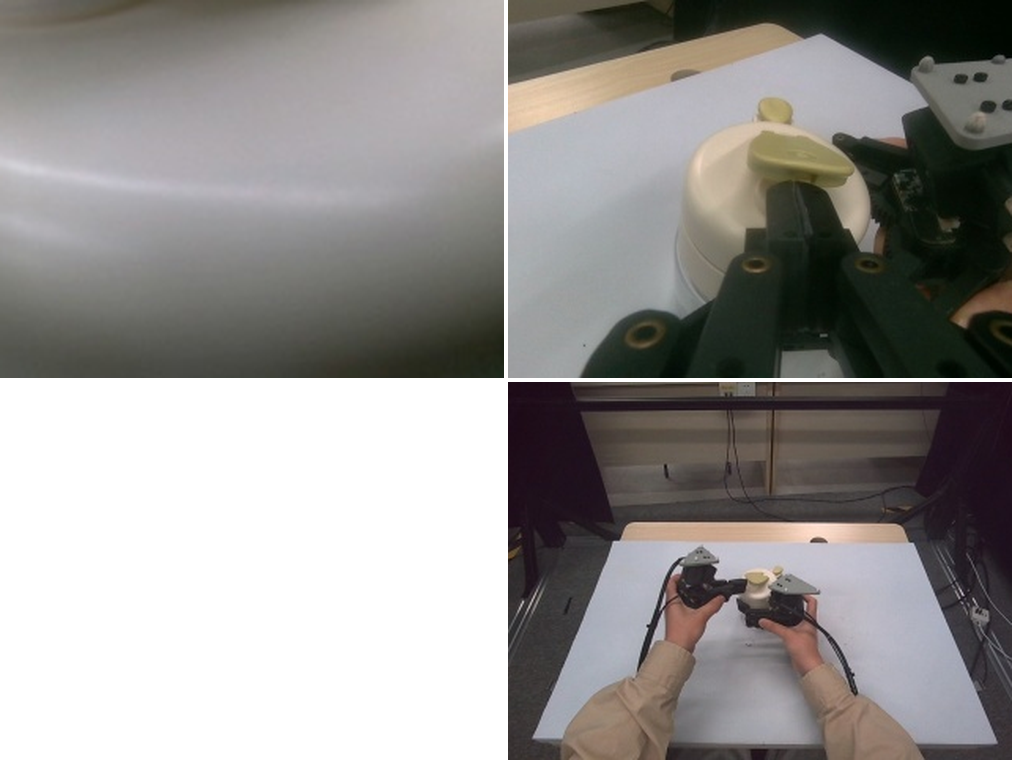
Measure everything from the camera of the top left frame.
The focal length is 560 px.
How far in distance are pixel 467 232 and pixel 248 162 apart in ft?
0.068

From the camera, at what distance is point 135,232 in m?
0.051

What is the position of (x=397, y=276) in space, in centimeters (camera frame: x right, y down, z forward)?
(1.3, 0.8, 5.3)

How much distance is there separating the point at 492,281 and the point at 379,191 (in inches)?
0.52

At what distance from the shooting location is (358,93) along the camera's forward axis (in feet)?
0.211

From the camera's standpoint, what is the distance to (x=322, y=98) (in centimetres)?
6.3

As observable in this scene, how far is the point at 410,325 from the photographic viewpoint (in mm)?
54

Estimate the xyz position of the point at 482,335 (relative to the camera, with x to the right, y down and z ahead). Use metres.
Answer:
(0.021, 0.014, 0.059)

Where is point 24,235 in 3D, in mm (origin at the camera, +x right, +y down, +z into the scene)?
(-21, 4, 50)

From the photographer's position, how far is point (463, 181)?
0.058 m

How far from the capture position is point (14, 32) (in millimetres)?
69

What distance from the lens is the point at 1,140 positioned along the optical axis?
54 millimetres

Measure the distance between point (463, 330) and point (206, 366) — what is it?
0.96 inches

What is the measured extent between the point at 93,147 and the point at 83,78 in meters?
0.012

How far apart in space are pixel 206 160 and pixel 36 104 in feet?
0.067

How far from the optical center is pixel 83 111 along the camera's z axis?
58 millimetres

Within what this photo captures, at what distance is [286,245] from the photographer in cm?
5.2
